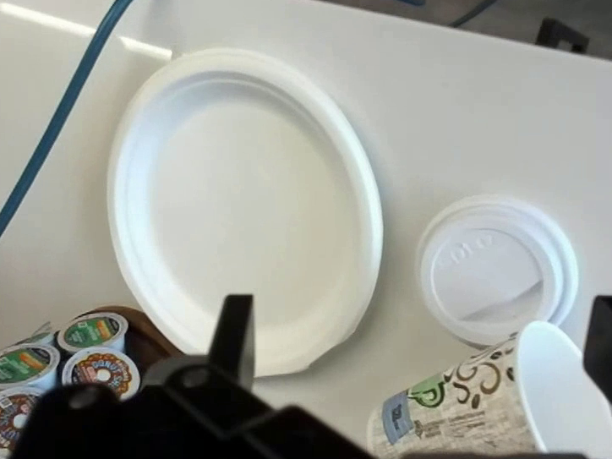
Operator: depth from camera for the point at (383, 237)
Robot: 0.392 m.
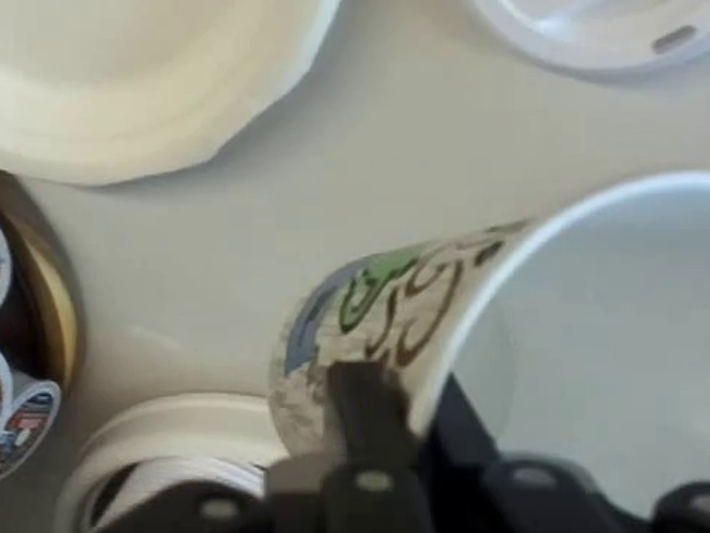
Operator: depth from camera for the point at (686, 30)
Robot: 0.298 m.
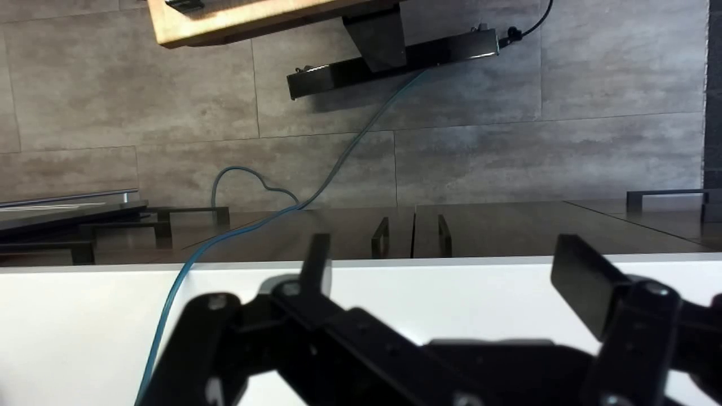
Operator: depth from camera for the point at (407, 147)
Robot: 1.325 m.
